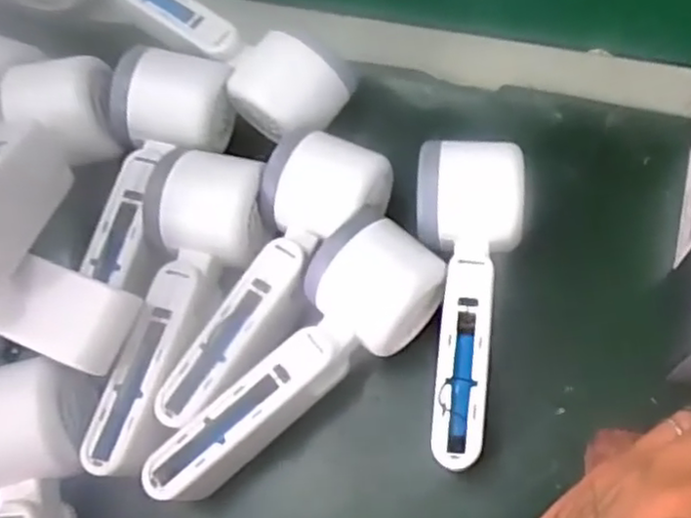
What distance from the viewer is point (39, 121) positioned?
1.253 feet

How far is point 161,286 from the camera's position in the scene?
363 millimetres

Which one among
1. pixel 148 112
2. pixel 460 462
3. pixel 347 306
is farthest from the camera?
pixel 148 112

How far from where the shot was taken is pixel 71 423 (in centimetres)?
34.9

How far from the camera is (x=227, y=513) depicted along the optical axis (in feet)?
1.179

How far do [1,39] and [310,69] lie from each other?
20.3 centimetres

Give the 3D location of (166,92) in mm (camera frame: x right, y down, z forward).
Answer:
(-95, -91, 396)

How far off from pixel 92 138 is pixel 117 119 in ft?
0.056

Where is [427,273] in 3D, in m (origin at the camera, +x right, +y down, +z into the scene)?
(0.042, 0.007, 0.345)

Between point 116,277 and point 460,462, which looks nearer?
point 460,462

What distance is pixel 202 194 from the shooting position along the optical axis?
15.28 inches

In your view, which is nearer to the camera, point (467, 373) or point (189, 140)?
point (467, 373)

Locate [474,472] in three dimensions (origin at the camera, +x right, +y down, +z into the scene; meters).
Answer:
(0.067, 0.109, 0.349)

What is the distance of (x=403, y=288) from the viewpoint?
0.341m

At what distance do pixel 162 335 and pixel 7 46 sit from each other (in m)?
0.229

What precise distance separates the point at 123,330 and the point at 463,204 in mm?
175

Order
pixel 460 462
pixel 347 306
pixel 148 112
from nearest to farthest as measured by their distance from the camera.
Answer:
pixel 460 462
pixel 347 306
pixel 148 112

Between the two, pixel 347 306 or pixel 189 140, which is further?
pixel 189 140

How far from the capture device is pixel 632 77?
0.407 meters

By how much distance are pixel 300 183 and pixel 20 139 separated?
0.137 meters

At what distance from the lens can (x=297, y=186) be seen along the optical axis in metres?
0.360

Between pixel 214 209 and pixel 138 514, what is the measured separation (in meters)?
0.157

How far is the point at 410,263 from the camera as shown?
13.55 inches
